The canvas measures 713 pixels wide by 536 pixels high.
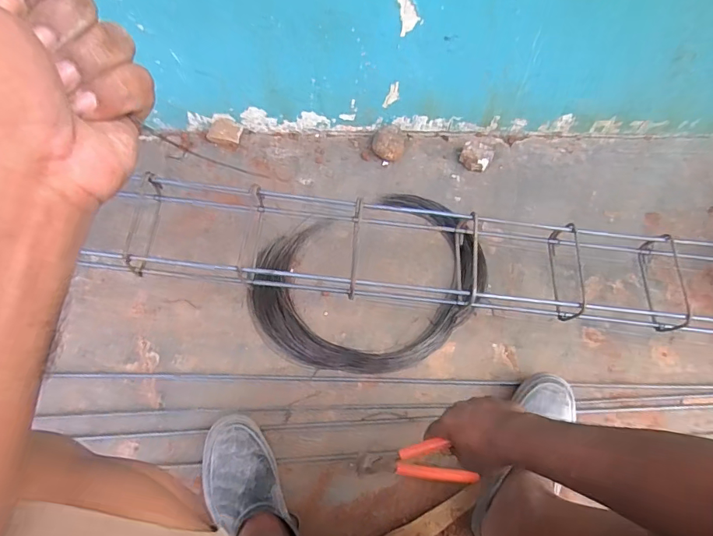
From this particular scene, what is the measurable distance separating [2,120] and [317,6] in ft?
2.265

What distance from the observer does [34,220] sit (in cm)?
19.8

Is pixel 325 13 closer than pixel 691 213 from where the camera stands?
Yes

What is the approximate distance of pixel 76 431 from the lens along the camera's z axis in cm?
72.6

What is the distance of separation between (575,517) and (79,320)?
32.60 inches

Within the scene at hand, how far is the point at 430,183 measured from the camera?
946 millimetres

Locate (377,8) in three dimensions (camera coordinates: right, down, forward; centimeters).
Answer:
(3.4, -42.3, 73.4)

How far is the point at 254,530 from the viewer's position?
0.625m

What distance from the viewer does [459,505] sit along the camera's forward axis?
2.297ft

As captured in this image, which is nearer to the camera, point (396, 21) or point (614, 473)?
point (614, 473)

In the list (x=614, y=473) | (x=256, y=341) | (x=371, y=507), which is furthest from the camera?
(x=256, y=341)

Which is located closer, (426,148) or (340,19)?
(340,19)

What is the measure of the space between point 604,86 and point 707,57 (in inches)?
6.52

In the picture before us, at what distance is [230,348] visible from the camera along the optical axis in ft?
2.652

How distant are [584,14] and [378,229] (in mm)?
493

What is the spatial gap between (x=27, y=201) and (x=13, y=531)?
0.198 metres

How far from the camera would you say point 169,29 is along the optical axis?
30.56 inches

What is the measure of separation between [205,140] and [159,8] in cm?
27.2

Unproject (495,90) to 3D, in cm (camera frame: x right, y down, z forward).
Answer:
(27.1, -34.5, 87.8)

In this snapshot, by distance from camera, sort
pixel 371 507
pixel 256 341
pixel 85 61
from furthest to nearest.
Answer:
pixel 256 341 > pixel 371 507 > pixel 85 61

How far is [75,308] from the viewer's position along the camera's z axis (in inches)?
31.91

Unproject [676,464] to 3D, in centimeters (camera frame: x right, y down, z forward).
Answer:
(24.5, 15.0, 34.5)

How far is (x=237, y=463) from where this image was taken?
0.681 meters
